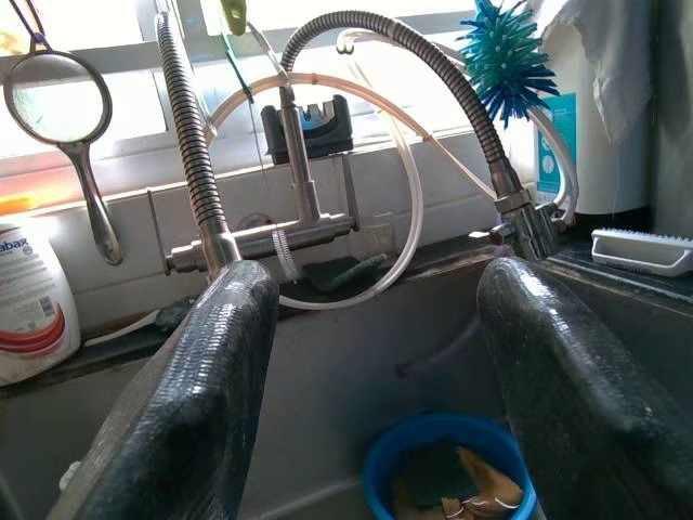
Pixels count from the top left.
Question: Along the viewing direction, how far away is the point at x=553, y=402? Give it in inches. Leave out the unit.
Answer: 2.6

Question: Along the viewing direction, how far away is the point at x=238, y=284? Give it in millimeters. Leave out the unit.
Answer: 84

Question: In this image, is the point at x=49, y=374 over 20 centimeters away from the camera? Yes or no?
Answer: yes

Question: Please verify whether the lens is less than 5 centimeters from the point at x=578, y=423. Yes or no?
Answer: no

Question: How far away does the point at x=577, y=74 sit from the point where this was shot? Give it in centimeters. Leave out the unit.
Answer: 40.4

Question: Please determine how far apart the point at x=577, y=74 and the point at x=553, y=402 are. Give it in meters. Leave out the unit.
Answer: 0.430

